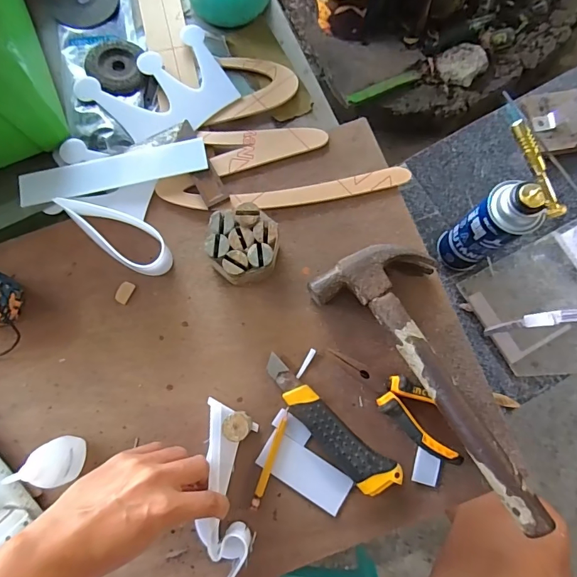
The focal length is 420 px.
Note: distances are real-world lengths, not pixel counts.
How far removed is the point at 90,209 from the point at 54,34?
27.2 cm

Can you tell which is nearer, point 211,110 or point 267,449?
point 267,449

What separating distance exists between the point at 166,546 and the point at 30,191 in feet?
1.33

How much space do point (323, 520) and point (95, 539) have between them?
8.24 inches

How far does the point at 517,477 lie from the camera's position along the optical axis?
0.36m

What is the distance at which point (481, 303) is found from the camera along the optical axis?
2.074 ft

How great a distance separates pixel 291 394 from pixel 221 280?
0.464 ft

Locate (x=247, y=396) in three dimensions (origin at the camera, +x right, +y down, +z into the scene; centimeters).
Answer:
(-4.4, 11.2, 42.2)

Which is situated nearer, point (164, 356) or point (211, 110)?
point (164, 356)

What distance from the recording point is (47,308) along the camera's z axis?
0.43 meters

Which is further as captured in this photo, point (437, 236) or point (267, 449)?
point (437, 236)

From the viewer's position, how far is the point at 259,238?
1.342ft

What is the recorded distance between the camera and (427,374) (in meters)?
0.40

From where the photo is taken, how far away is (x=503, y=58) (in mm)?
1277

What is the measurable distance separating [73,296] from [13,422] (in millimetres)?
141

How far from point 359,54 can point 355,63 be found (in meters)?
0.05

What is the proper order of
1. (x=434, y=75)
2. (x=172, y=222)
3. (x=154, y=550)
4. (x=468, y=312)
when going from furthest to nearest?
1. (x=434, y=75)
2. (x=468, y=312)
3. (x=172, y=222)
4. (x=154, y=550)

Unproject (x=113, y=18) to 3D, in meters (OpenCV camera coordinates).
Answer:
(-0.223, -0.341, 0.534)

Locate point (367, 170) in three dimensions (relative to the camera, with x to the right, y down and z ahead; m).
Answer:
(0.088, -0.132, 0.484)

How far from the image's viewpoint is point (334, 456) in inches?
15.65

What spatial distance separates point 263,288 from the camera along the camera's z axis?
451mm

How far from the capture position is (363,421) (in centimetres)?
42.0

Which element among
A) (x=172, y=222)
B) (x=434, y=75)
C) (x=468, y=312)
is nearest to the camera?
(x=172, y=222)
